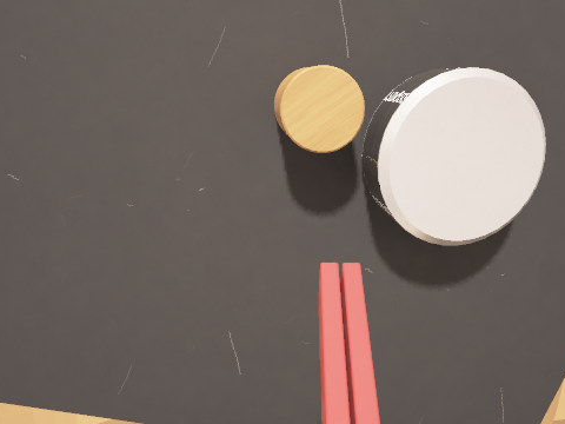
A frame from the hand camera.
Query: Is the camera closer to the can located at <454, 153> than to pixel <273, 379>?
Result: Yes
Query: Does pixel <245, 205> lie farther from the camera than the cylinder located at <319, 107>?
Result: Yes
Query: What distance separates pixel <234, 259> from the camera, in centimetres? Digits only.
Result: 24.2
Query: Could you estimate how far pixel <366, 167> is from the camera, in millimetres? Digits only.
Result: 222
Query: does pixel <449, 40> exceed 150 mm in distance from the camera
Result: Yes
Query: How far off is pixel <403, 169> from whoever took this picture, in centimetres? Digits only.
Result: 20.0
